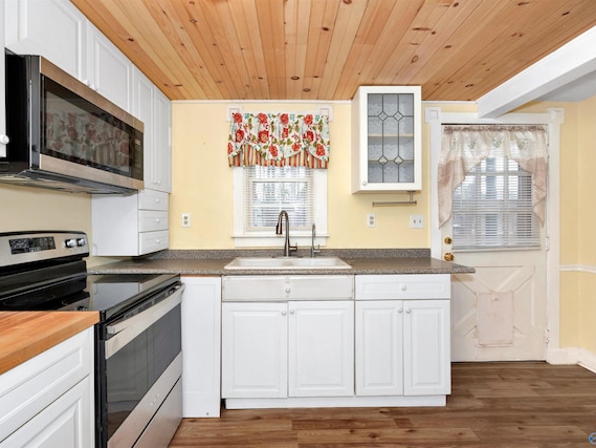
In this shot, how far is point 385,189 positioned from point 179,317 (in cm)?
162

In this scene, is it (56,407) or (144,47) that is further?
(144,47)

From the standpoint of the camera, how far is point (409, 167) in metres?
2.58

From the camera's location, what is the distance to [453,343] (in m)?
2.90

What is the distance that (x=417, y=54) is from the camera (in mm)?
2065

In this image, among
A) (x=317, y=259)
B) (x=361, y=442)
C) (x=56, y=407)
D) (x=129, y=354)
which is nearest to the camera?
(x=56, y=407)

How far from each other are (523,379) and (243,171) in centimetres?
262

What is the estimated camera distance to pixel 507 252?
2.92 meters

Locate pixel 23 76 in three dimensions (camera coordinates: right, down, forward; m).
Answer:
(-0.98, -0.53, 1.25)

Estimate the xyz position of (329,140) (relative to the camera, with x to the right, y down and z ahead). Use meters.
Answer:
(0.25, -0.66, 2.78)

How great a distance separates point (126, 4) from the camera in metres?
1.57

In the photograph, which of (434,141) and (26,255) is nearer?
(26,255)

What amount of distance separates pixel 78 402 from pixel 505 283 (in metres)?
3.02

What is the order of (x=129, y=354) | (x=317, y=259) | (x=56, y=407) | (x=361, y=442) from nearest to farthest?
1. (x=56, y=407)
2. (x=129, y=354)
3. (x=361, y=442)
4. (x=317, y=259)

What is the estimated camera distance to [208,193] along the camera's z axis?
110 inches

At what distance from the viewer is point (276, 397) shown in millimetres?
2195

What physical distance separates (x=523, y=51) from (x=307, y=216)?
5.66 feet

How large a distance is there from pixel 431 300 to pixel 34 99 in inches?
87.2

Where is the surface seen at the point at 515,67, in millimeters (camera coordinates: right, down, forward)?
(1399, -1003, 2275)

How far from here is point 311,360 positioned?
219 cm

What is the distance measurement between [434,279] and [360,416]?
0.95 m

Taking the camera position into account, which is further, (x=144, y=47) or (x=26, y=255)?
(x=144, y=47)

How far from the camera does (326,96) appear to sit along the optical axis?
8.83ft
